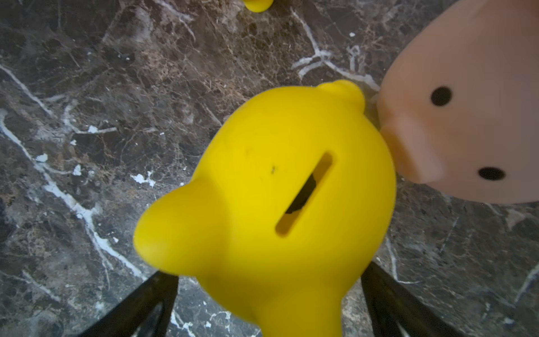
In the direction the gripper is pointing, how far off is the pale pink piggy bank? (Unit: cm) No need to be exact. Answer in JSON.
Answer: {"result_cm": 2}
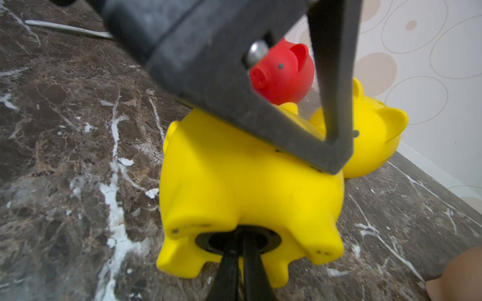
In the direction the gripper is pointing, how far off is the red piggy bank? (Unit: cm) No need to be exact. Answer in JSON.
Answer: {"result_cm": 21}
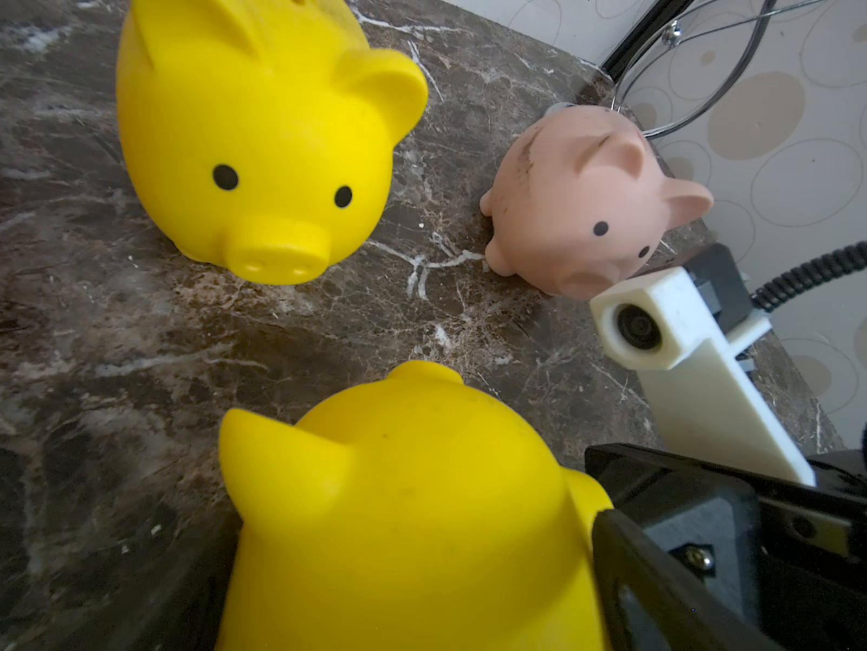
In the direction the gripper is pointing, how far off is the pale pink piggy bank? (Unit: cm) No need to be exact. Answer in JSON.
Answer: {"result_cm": 14}
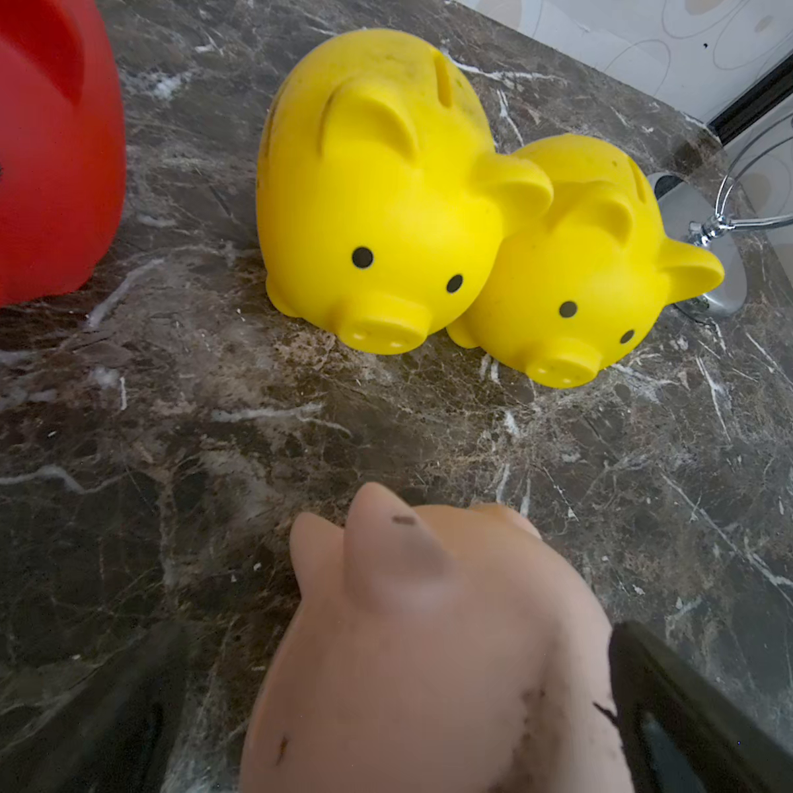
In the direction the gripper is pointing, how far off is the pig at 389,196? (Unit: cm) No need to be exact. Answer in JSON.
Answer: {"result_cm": 9}
